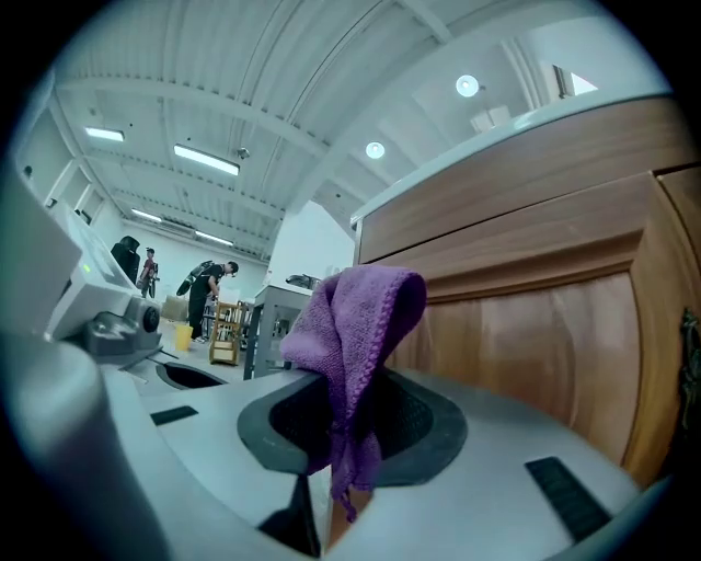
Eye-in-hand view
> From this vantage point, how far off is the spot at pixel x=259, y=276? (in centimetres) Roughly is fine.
487 centimetres.
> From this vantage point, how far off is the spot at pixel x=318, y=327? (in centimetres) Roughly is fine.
10 centimetres.
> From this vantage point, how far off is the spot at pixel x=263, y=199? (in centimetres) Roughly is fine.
300 centimetres.
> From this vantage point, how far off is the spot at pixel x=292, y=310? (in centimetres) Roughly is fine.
88 centimetres.
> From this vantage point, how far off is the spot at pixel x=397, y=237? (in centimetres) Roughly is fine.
16 centimetres.
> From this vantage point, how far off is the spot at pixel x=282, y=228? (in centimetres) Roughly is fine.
297 centimetres.
